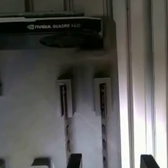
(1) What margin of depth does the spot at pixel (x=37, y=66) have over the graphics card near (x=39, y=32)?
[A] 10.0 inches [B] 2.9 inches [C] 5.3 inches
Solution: B
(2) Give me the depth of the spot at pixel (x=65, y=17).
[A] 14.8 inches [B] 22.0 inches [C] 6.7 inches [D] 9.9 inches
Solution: C
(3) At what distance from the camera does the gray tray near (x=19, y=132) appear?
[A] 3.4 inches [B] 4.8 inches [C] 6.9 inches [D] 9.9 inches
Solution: D
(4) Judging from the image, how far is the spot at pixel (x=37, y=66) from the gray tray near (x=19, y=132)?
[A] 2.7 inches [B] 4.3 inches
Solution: A
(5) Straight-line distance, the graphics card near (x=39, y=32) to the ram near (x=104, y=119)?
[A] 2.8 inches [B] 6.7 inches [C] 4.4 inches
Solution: C
